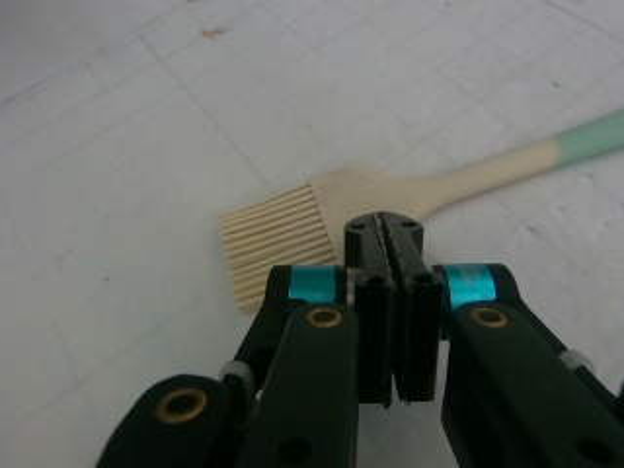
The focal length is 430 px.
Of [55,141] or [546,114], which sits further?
[55,141]

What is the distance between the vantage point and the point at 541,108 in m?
0.13

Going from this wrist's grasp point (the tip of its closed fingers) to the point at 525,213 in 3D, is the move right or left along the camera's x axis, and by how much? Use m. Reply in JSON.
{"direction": "right", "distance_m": 0.045}

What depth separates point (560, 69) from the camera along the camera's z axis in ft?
0.45

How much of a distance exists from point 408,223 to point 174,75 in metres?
0.12

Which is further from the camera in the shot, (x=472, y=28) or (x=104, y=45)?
(x=104, y=45)

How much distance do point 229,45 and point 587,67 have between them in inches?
5.11

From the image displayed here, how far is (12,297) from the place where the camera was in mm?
129

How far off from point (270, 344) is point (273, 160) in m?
0.08

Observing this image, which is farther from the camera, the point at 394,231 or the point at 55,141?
the point at 55,141

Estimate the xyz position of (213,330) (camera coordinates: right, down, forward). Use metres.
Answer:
(-0.026, 0.026, 0.114)

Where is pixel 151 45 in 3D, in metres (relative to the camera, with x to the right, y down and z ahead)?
(-0.065, -0.077, 0.175)

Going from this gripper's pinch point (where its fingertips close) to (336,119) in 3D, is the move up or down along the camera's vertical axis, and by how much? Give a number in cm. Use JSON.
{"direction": "up", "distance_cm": 4.5}

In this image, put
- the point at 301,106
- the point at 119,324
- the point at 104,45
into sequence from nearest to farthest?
the point at 119,324, the point at 301,106, the point at 104,45

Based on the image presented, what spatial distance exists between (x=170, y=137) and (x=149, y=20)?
7.0 cm

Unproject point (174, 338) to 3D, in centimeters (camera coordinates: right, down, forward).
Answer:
(-3.6, 2.8, 11.5)

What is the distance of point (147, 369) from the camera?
112 millimetres

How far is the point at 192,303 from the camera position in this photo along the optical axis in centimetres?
11.9

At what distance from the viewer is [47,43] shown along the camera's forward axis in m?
0.19

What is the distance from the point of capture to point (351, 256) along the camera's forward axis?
9.6cm

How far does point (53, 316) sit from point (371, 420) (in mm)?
93

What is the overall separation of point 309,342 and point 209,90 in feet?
0.40

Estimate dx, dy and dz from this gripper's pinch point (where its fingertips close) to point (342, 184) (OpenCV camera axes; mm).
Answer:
(-6, -21, 17)

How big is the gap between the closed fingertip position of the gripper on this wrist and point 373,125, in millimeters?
50

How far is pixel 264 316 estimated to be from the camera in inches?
3.13

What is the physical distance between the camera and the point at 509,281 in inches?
3.12

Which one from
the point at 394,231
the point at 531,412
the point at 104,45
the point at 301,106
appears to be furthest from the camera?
the point at 104,45
